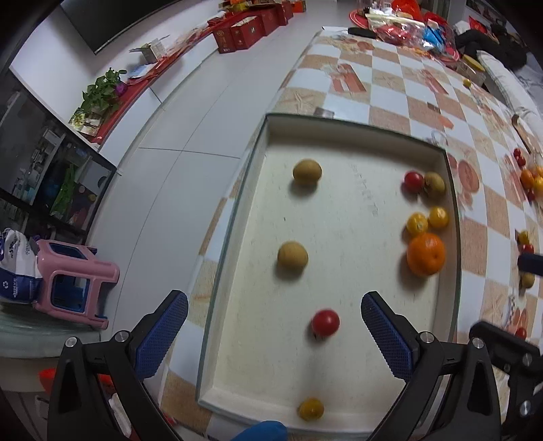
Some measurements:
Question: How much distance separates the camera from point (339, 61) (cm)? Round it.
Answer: About 27 cm

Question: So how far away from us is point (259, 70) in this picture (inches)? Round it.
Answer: About 46 in

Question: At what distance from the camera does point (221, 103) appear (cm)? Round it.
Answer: About 109 cm

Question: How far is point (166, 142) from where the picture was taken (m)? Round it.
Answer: About 1.06 m

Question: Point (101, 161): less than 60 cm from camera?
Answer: Nope

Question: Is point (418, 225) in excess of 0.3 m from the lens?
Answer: Nope

